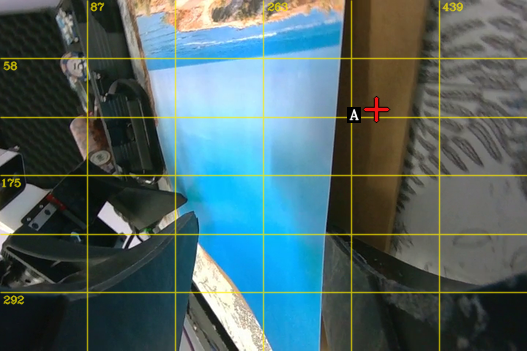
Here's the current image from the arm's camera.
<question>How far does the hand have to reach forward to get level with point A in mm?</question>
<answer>11</answer>
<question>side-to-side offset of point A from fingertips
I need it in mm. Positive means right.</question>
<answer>45</answer>
